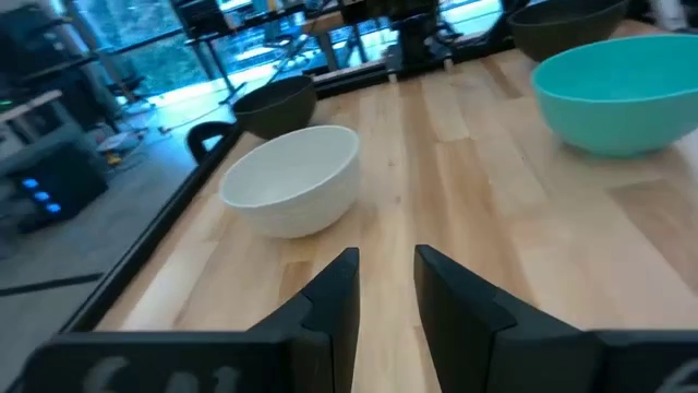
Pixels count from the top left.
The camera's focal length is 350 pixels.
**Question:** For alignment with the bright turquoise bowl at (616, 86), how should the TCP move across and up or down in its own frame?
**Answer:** The in-plane displacement from the gripper axis to the bright turquoise bowl at (616, 86) amounts to 267 mm to the right and 42 mm up.

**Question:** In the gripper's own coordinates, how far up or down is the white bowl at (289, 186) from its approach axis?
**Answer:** For the arm to point straight at the white bowl at (289, 186), its up/down shift in the gripper's own frame is 71 mm down.

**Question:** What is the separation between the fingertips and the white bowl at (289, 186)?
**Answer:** About 321 mm from the white bowl at (289, 186).

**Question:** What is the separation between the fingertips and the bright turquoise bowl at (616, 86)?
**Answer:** About 397 mm from the bright turquoise bowl at (616, 86).

